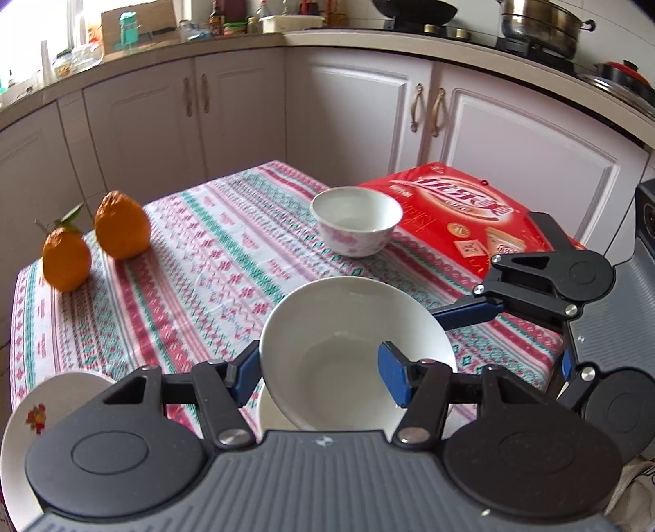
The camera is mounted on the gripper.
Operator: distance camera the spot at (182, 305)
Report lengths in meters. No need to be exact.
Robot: Approximately 0.31 meters.
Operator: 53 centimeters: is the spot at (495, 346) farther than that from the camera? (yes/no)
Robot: No.
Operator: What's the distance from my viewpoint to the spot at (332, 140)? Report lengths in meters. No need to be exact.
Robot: Approximately 1.02 meters.
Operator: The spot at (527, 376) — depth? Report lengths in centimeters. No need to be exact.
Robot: Approximately 25 centimeters.
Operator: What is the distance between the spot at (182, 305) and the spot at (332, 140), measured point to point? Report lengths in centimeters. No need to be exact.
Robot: Approximately 90 centimeters.
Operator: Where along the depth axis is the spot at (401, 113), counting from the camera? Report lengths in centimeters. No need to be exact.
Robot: Approximately 76 centimeters.
